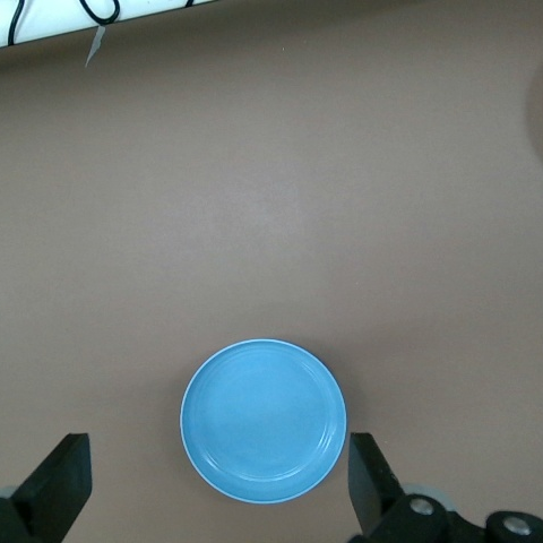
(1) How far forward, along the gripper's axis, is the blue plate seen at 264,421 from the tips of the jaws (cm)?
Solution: Approx. 36.3 cm.
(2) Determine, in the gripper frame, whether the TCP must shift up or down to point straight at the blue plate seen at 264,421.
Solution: Down.
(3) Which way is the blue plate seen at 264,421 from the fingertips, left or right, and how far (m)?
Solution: Right 0.028 m.
